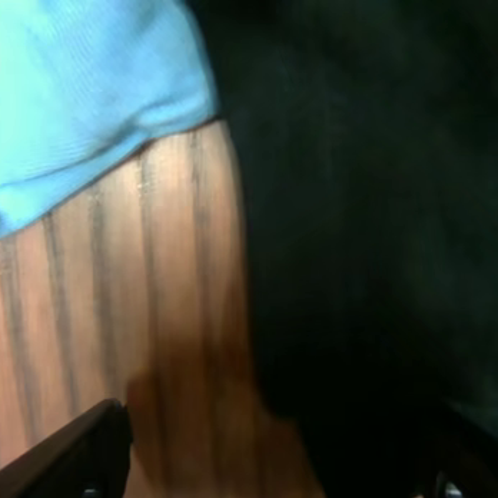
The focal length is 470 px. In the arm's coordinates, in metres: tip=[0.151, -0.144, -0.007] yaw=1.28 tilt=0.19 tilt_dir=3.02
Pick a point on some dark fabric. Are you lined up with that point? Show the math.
Dark fabric: pixel (484, 140)
Where the gripper would land: (271, 413)
Error right in the picture: about 0.038 m
Error up in the picture: about 0.056 m
Picture right, in the arm's axes = (cos(yaw), sin(yaw)) = (cos(1.28), sin(1.28)) = (0.287, 0.958)
Picture up, in the arm's axes = (-sin(yaw), cos(yaw)) = (-0.958, 0.287)
Move = error right * picture right + error up * picture up = 0.038 * (0.287, 0.958) + 0.056 * (-0.958, 0.287) = (-0.043, 0.052) m
New position = tip + move = (0.151, -0.144) + (-0.043, 0.052) = (0.108, -0.092) m
Length of the move = sqrt((-0.043)^2 + 0.052^2) = 0.067 m
Lined up (within 0.02 m)? 0.067 >= 0.02, so no
